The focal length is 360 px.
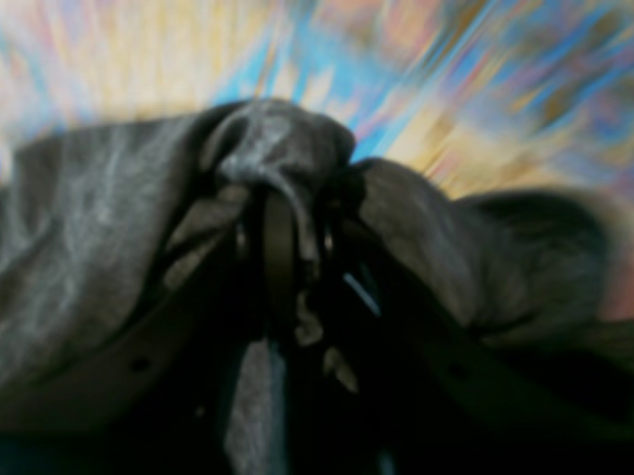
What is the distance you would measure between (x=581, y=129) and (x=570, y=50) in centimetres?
4.4

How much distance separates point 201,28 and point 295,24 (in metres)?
0.059

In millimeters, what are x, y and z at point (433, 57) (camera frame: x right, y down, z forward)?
(57, -89, 181)

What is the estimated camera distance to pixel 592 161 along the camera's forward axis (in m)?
0.150

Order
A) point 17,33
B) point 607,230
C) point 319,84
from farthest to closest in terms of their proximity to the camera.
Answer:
point 17,33, point 319,84, point 607,230

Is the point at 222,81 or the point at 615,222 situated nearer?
the point at 615,222

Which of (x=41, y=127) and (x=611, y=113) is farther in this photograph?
(x=41, y=127)

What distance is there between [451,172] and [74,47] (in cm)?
24.8

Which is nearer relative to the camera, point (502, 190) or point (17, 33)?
point (502, 190)

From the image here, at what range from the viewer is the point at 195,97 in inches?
7.70

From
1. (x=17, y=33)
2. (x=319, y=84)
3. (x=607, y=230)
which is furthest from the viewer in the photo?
(x=17, y=33)

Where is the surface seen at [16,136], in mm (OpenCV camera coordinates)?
(-184, -62, 209)

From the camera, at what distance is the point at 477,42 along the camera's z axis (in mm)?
180

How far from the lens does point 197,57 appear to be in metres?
0.206

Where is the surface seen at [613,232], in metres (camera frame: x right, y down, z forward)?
(0.107, -0.002, 0.137)

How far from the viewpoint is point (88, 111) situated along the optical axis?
207 millimetres

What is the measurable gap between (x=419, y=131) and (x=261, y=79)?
0.088 m

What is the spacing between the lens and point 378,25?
0.635 ft

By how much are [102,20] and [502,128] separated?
25.5 cm

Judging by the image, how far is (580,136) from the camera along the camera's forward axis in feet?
0.509

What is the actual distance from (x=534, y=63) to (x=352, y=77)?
0.083m

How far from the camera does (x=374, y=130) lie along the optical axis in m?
0.171

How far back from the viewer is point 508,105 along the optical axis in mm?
165
